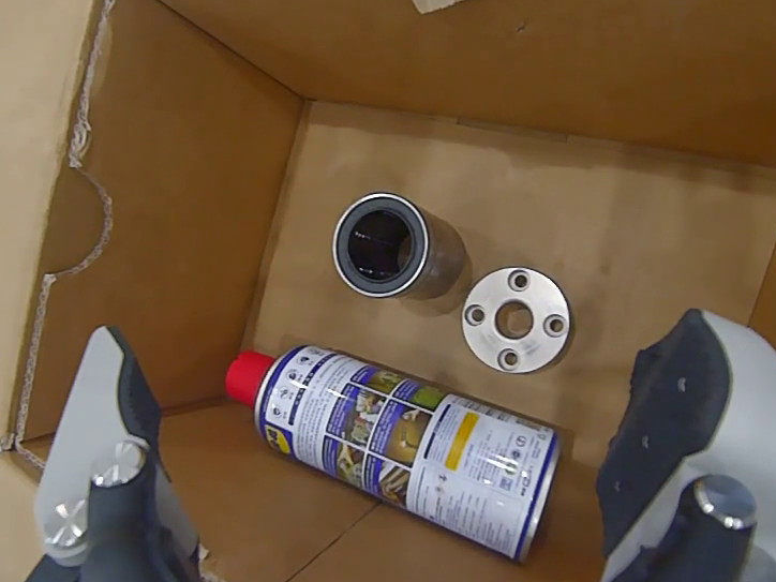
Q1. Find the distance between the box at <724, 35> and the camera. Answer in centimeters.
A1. It's about 14.6 centimeters away.

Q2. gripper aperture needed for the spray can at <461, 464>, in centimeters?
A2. Just about 6.2 centimeters.

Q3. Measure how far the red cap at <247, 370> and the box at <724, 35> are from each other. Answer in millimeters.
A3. 273 millimeters or so.

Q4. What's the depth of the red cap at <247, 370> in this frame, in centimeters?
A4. Its depth is about 30.6 centimeters.

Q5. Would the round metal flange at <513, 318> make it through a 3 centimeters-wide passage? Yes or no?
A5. no

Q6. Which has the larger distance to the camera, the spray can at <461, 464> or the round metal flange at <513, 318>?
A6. I think the round metal flange.

